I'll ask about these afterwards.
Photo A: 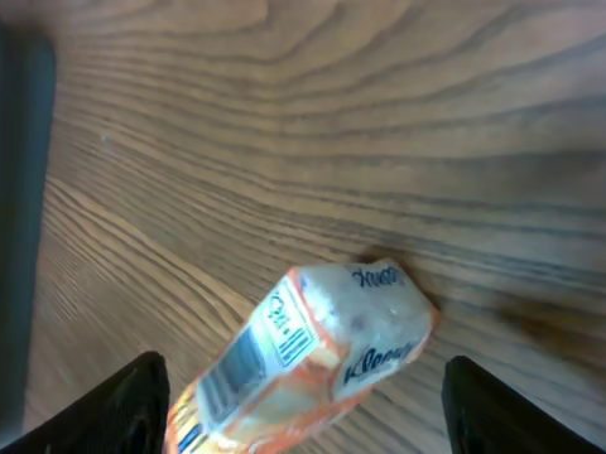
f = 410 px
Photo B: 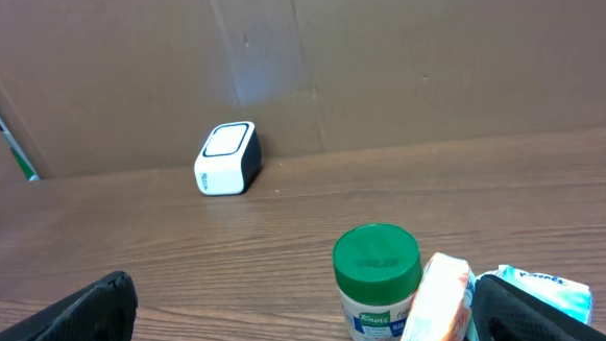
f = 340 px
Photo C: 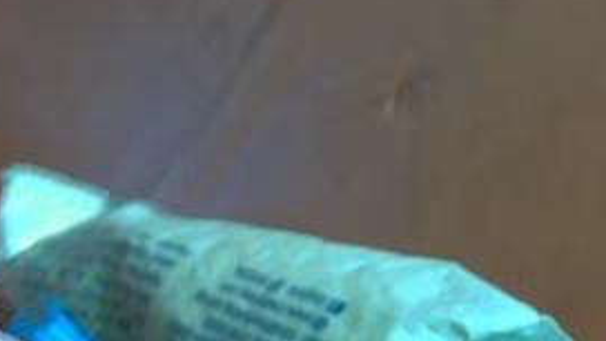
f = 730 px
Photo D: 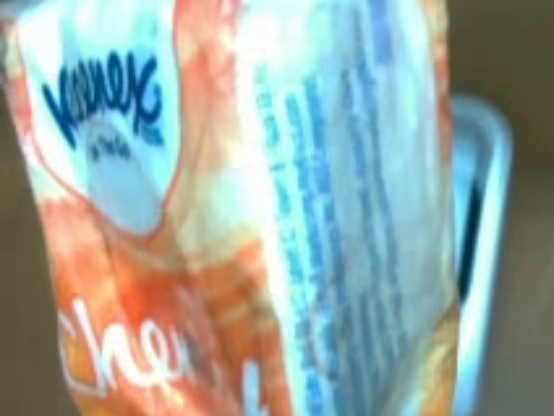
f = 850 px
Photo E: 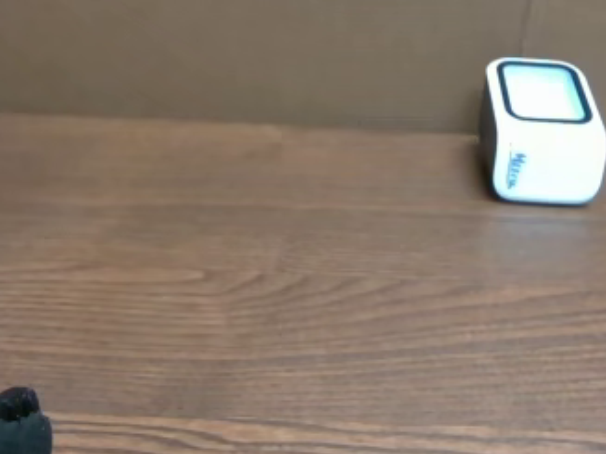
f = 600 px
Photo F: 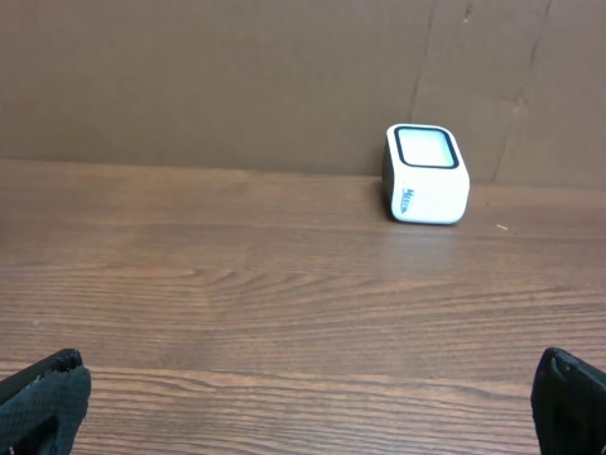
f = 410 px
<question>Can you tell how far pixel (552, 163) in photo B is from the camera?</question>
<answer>around 44.4 centimetres</answer>
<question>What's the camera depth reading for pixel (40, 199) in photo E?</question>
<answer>around 48.8 centimetres</answer>
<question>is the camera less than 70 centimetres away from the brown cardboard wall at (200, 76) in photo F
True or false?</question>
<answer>true</answer>
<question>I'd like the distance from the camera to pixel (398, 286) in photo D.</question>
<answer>around 9.6 centimetres</answer>
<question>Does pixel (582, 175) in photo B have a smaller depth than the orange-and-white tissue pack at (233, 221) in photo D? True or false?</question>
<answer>false</answer>
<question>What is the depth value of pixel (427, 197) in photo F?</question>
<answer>around 49.0 centimetres</answer>
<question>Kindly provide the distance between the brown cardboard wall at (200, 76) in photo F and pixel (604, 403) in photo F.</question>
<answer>around 59.4 centimetres</answer>
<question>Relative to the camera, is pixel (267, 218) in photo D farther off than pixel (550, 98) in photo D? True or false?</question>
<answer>false</answer>
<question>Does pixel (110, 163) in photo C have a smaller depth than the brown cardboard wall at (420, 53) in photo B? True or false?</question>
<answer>true</answer>
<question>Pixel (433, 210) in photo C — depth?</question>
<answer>around 23.7 centimetres</answer>
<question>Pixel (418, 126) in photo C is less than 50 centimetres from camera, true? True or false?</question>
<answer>true</answer>
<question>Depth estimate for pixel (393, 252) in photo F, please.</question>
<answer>around 45.2 centimetres</answer>
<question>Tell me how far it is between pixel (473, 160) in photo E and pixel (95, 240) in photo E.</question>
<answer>around 33.9 centimetres</answer>
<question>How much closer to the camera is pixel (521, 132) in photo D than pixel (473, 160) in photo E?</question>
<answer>13.7 centimetres</answer>
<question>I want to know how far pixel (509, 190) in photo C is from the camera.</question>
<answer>around 22.9 centimetres</answer>
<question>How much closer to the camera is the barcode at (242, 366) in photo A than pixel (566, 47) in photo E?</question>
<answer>46.6 centimetres</answer>
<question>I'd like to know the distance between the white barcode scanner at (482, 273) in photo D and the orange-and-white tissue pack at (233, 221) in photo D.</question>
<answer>around 28.8 centimetres</answer>
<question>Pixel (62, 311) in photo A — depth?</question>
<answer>around 28.7 centimetres</answer>
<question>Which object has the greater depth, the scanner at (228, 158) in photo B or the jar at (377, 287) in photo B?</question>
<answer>the scanner</answer>
